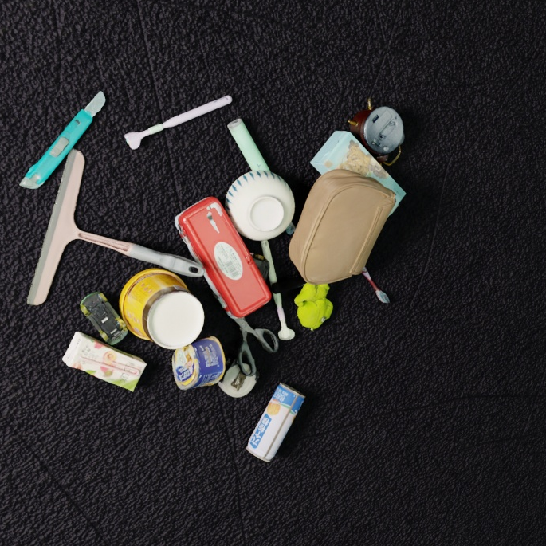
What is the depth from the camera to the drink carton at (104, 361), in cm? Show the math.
Edges: (68, 346), (140, 377)
Actual span across the line of sight ~ 12.6 cm
Span in the image = sqrt((140 - 68)**2 + (377 - 346)**2) = 78 px
Focal length ~ 730 px
Distance = focal length * actual span / span in the image = 730 * 12.6 / 78 = 117.9 cm
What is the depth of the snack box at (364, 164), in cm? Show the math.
Edges: (323, 144), (399, 204)
Actual span across the line of sight ~ 17.1 cm
Span in the image = sqrt((399 - 323)**2 + (204 - 144)**2) = 97 px
Distance = focal length * actual span / span in the image = 730 * 17.1 / 97 = 128.7 cm
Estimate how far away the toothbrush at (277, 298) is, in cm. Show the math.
Edges: (261, 241), (289, 340)
Actual span across the line of sight ~ 18.2 cm
Span in the image = sqrt((289 - 261)**2 + (340 - 241)**2) = 103 px
Distance = focal length * actual span / span in the image = 730 * 18.2 / 103 = 129.0 cm
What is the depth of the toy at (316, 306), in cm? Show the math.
Edges: (312, 284), (312, 330)
Actual span across the line of sight ~ 8.3 cm
Span in the image = 330 - 284 = 46 px
Distance = focal length * actual span / span in the image = 730 * 8.3 / 46 = 131.7 cm
